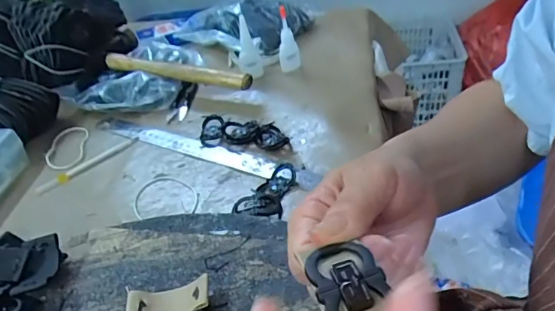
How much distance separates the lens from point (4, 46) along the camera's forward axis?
23.86 inches

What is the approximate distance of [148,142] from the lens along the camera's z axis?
0.550 m

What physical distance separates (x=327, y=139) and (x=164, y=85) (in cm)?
21.5

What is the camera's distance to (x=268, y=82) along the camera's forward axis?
625 mm

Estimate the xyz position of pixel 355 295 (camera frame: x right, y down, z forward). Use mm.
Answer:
(28, 51, 163)

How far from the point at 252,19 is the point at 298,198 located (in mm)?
335

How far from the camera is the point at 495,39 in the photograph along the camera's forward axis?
1347 millimetres

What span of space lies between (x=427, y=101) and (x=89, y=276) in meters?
1.267

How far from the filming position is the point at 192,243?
40.3cm

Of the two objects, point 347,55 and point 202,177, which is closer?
point 202,177

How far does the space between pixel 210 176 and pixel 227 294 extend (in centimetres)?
16.5

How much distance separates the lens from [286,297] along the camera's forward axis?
0.345 meters

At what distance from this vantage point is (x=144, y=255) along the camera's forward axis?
39.8cm

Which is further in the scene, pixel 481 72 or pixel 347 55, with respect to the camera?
pixel 481 72

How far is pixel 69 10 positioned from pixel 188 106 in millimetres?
167

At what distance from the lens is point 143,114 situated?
584 mm

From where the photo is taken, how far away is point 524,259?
100.8cm

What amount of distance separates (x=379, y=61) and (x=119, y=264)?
444 millimetres

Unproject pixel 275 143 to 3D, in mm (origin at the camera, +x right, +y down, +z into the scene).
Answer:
(-1, -13, 523)

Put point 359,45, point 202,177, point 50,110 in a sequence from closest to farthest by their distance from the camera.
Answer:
point 202,177
point 50,110
point 359,45

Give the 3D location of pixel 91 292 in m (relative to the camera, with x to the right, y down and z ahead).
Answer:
(-0.143, 0.108, 0.375)

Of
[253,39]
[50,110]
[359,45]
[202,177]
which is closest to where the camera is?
[202,177]

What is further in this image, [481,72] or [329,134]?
[481,72]
